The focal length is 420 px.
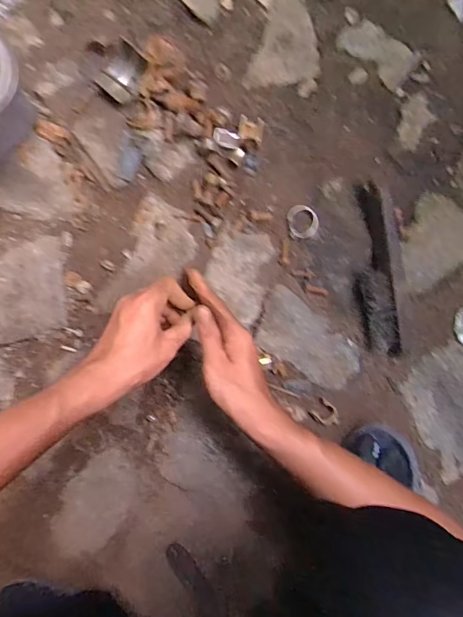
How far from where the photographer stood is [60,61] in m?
0.56

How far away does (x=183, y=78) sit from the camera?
548 mm

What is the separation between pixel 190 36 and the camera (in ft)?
1.83

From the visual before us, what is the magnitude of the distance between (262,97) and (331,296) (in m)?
0.28

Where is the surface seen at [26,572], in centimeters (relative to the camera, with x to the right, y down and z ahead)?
(-27.1, 34.9, 56.2)

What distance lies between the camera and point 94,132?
1.799 feet

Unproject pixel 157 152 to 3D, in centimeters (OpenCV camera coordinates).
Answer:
(-9.8, -20.4, 55.7)

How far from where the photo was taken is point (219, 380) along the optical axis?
388mm

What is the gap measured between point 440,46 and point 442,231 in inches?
10.29

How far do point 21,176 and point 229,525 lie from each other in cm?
53.9

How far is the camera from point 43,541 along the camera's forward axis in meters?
0.57

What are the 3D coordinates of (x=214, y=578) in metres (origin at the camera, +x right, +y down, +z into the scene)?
(-0.024, 0.369, 0.581)

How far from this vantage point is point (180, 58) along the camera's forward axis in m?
0.55

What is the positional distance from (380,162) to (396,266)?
15.2 cm

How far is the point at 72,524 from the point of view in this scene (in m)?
0.57

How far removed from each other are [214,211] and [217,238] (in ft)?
0.12

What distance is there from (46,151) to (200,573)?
0.60m

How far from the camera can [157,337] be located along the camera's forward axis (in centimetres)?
37.9
